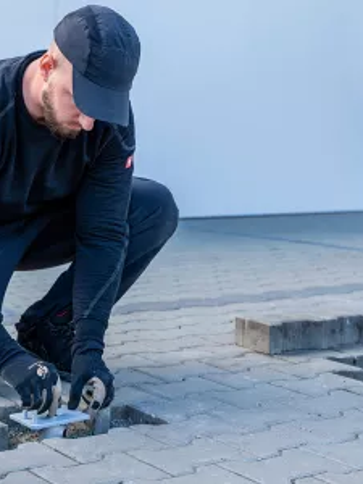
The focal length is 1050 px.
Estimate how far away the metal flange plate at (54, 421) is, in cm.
307.6
